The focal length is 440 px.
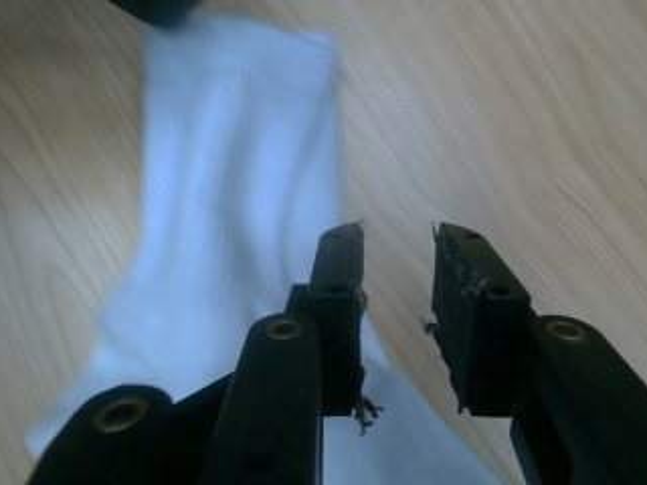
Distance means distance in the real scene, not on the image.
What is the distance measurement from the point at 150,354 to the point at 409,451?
3.65 inches

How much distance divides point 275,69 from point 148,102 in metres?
0.050

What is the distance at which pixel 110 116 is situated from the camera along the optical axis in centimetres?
17.1

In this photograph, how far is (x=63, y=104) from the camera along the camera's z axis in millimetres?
171

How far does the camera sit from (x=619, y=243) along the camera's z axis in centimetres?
16.7

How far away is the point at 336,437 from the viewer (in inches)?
5.83

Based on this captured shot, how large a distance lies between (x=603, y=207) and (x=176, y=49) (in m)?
0.182

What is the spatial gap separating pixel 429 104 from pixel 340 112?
0.037m

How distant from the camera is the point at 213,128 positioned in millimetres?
168

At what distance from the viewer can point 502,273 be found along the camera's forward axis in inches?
3.10

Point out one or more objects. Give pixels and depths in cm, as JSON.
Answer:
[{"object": "sock", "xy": [221, 233], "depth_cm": 15.9}]

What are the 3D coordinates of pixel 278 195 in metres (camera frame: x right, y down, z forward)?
(-0.016, -0.017, 0.163)

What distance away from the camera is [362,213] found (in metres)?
0.166

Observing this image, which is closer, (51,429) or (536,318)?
(536,318)

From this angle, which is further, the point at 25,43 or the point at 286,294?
the point at 25,43

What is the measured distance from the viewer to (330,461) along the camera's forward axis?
0.479ft

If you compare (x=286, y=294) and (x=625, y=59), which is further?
(x=625, y=59)

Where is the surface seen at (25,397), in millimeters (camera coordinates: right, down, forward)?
(-96, 50, 148)
